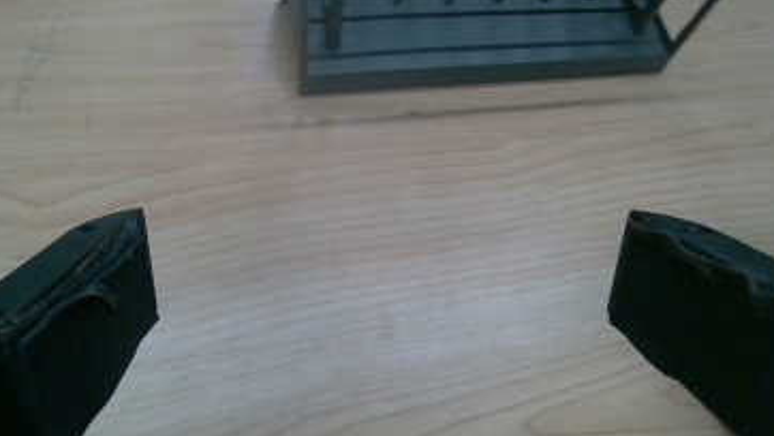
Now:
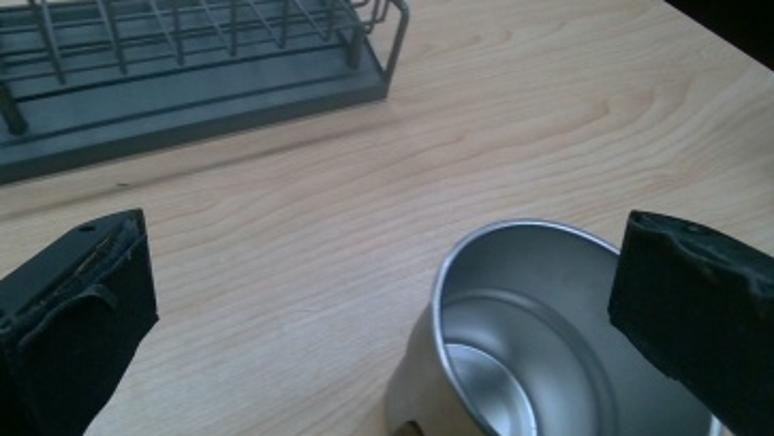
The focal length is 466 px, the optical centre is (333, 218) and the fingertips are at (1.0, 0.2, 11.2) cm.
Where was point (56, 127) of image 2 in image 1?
[362, 49]
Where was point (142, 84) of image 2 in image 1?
[425, 22]
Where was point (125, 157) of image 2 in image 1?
[410, 88]
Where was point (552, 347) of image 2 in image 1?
out of view
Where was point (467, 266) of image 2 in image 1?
out of view
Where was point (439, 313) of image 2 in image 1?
out of view
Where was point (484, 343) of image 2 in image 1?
out of view
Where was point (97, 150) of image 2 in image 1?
[388, 78]
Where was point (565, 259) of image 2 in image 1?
out of view
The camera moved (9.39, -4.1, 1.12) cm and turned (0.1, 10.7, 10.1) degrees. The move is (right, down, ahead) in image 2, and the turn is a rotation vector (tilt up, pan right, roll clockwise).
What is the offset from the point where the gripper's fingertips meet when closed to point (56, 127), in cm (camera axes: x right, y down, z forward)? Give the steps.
In image 1: (362, 49)
Lens distortion: small
Corrected for the turn = (362, 49) rotated by (-0.1, -10.7, -10.1) degrees = (245, 53)
Shift in x = 245 − 56 = 189 px
Pixels from centre = 245 − 333 = -88 px
Depth = (focal length × move right − pixels from centre × move ahead) / shift = (466 × 9.39 − (-88) × 1.12) / 189 = (4375.74 − (-98.56)) / 189 = 4474.3 / 189 = 23.7 cm
Right of the camera = (x − centre x) × depth / focal length = (56 − 333) × 23.7 / 466 = -14.1 cm
Down from the camera = (y − centre y) × depth / focal length = (127 − 218) × 23.7 / 466 = -4.6 cm
From the fingertips = (right, down, depth) − fingertips = (-14.1, -4.6, 23.7) − (1.0, 0.2, 11.2) = (-15.1, -4.8, 12.5) cm
If I closed now, would that point be between the fingertips? no
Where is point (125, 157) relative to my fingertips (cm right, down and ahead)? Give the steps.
In image 1: (410, 88)
Lens distortion: small
Corrected for the turn = (410, 88) rotated by (-0.1, -10.7, -10.1) degrees = (299, 86)
Shift in x = 299 − 125 = 174 px
Pixels from centre = 299 − 333 = -34 px
Depth = (focal length × move right − pixels from centre × move ahead) / shift = (466 × 9.39 − (-34) × 1.12) / 174 = (4375.74 − (-38.08)) / 174 = 4413.82 / 174 = 25.4 cm
Right of the camera ≈ -11.5 cm
Down from the camera ≈ -3.4 cm
From the fingertips = (right, down, depth) − fingertips = (-11.5, -3.4, 25.4) − (1.0, 0.2, 11.2) = (-12.5, -3.6, 14.2) cm
If I closed now, would that point be between the fingertips? no
